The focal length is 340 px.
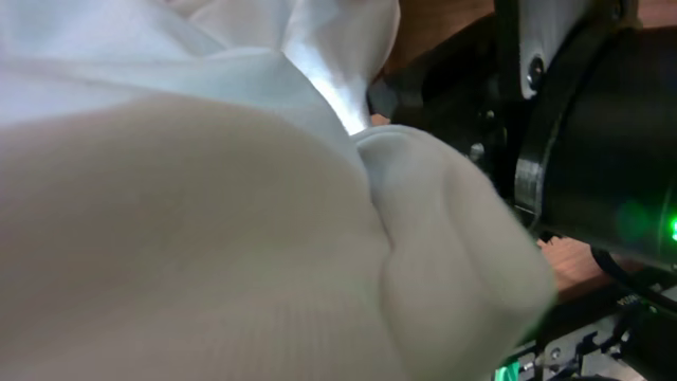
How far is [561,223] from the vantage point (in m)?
0.086

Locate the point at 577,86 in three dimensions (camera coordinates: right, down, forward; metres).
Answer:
(0.052, -0.023, 0.075)

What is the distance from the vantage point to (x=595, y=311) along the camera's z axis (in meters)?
0.278

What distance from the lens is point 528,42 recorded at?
0.078m

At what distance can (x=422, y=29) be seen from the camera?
0.178 metres

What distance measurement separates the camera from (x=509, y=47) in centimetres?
7.9

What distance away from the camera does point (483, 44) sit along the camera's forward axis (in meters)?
0.096

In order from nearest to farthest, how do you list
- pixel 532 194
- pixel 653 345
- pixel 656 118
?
pixel 656 118, pixel 532 194, pixel 653 345

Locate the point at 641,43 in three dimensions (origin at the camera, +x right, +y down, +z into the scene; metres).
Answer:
(0.062, -0.030, 0.070)

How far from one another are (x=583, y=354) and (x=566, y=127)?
0.307 m

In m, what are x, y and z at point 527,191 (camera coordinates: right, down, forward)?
(0.047, 0.000, 0.087)

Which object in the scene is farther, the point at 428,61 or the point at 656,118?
the point at 428,61

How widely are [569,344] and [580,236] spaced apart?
0.262 m

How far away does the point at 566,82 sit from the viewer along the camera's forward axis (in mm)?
77

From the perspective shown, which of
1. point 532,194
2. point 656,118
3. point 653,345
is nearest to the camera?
point 656,118

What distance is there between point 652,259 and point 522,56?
0.053 m

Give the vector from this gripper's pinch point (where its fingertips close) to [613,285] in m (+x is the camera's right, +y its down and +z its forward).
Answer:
(0.229, 0.045, 0.190)

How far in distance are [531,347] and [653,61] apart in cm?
27.8

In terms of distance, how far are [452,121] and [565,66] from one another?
27 mm

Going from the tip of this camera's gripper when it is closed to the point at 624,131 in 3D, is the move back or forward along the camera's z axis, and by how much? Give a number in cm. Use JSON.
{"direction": "back", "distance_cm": 2.7}

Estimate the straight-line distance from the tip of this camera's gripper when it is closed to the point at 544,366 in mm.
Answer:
281

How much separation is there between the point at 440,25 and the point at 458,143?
0.399 ft

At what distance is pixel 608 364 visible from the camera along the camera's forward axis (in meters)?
0.303

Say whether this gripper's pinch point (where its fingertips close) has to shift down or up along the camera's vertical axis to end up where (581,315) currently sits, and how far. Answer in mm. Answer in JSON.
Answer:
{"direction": "down", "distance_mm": 68}

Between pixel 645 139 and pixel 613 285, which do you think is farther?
pixel 613 285

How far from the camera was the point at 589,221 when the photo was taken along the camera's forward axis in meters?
0.079

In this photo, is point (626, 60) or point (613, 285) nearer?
point (626, 60)
